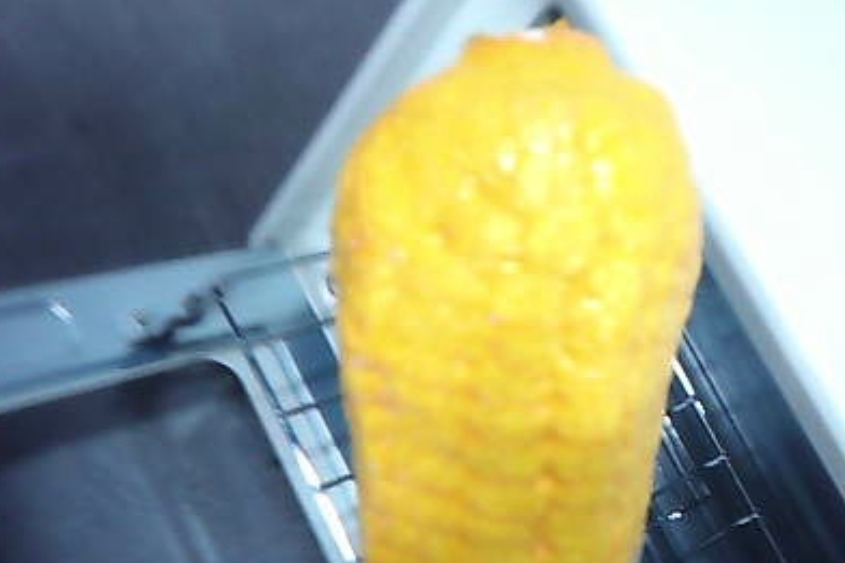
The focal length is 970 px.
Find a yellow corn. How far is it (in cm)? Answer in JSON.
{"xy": [520, 212], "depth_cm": 8.6}
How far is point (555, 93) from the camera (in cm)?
8.9
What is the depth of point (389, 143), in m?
0.09
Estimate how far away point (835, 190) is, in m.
0.23
